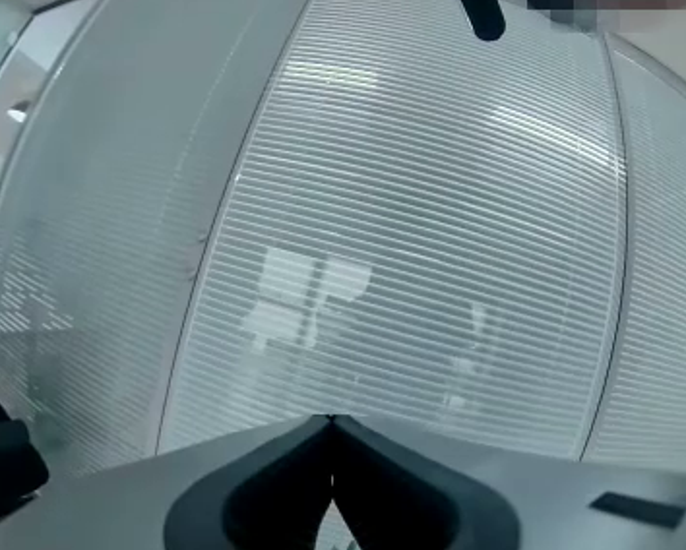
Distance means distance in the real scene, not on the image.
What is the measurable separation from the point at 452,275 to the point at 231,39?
3.280 ft

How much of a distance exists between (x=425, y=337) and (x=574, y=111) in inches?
33.47

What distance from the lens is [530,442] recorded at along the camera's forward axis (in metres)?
0.613

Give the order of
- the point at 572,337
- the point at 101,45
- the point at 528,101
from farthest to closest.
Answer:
1. the point at 101,45
2. the point at 528,101
3. the point at 572,337

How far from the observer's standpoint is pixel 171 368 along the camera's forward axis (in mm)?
645

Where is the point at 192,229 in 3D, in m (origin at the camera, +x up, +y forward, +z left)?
(0.119, 0.691, 0.385)

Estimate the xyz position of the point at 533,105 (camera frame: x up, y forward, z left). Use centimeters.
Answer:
(50.1, 72.1, -57.3)

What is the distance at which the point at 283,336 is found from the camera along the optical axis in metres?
0.661

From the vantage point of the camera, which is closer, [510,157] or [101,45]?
[510,157]

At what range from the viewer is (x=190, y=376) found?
0.655m

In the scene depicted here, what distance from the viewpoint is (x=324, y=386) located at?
0.644 metres

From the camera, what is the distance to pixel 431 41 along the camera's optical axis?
2.464 feet

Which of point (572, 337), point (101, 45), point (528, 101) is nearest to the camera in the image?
point (572, 337)

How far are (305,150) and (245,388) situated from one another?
0.615 metres

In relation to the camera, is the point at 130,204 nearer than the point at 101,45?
Yes

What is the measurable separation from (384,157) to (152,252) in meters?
0.659

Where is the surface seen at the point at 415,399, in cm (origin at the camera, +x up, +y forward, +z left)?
(-28.6, 63.5, -16.9)

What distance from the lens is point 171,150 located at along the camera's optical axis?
72.4 cm

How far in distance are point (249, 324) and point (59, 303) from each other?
661mm

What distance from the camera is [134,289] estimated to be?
0.678 metres

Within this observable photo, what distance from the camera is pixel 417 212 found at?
2.259 ft

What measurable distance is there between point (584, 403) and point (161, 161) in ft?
4.395
